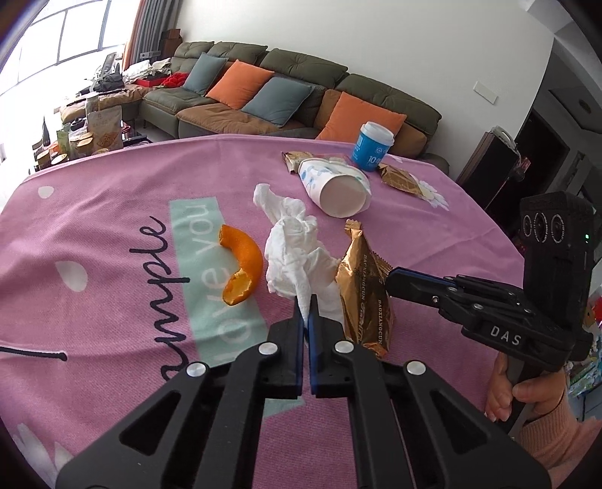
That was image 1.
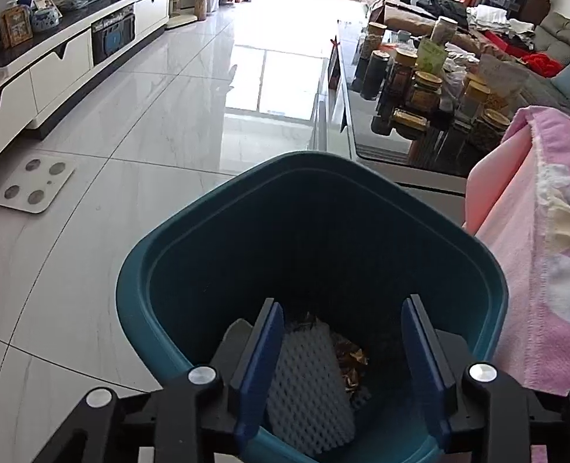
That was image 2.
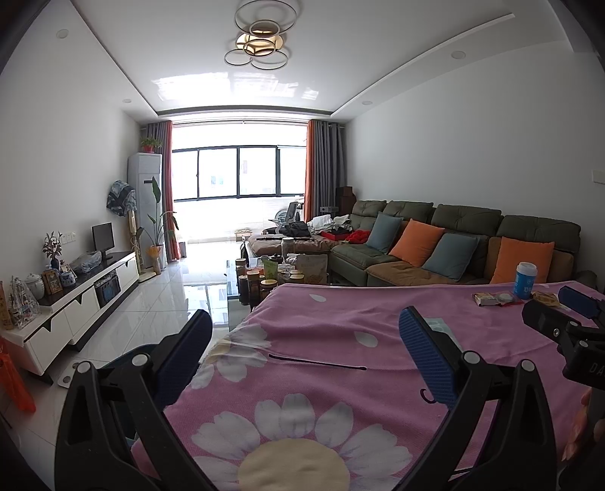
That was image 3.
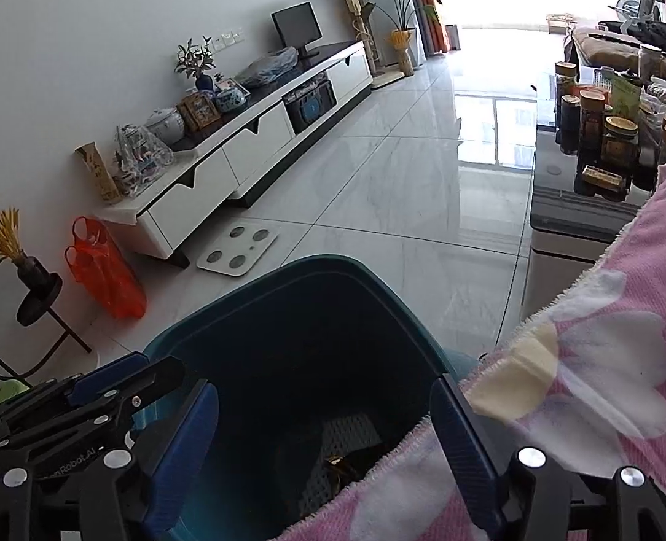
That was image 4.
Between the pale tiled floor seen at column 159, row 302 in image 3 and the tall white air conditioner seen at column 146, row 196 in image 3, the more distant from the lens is the tall white air conditioner.
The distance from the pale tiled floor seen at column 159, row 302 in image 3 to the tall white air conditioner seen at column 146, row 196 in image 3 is 157.3 centimetres.
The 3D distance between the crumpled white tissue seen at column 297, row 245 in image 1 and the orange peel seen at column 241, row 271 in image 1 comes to 3.8 centimetres.
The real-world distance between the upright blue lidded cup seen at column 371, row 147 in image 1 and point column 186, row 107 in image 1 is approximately 146.0 centimetres.
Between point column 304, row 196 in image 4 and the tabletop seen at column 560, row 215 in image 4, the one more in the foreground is the tabletop seen at column 560, row 215 in image 4.
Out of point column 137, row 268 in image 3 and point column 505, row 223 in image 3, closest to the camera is point column 505, row 223 in image 3.
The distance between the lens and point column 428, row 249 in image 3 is 159.5 centimetres.
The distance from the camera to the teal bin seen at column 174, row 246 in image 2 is 21.8 centimetres.
